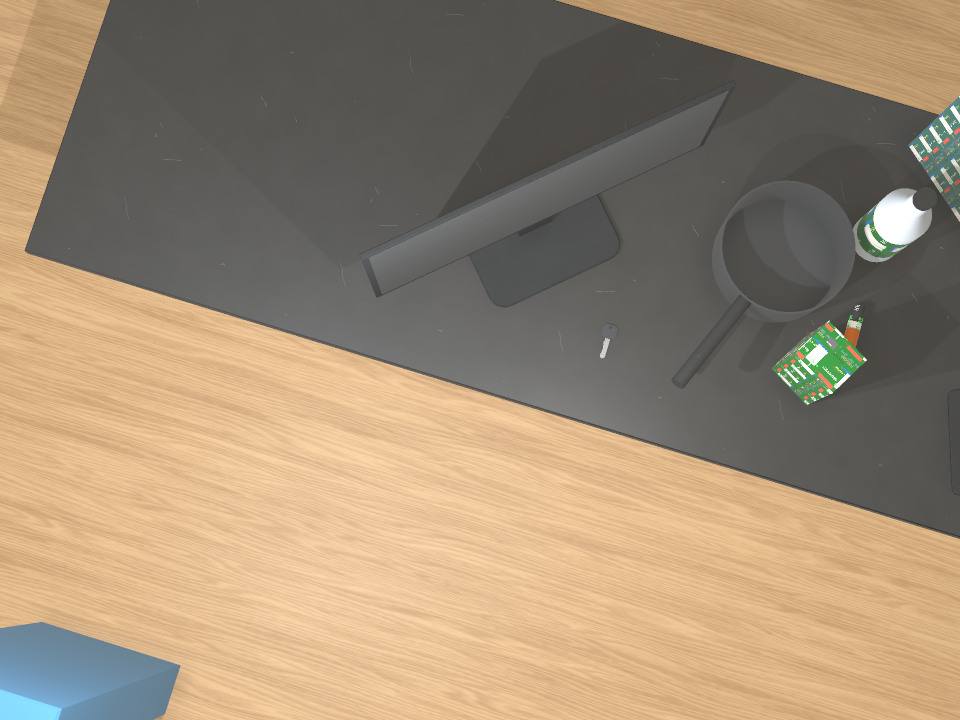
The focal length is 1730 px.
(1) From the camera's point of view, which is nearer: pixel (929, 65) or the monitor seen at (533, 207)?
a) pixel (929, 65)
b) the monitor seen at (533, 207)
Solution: b) the monitor seen at (533, 207)
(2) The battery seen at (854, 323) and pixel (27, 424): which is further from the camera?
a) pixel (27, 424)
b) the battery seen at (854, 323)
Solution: a) pixel (27, 424)
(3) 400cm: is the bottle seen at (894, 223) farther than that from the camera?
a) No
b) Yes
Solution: a) No
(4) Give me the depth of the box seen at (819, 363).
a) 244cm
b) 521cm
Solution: a) 244cm
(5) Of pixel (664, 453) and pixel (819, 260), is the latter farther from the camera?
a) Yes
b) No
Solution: b) No
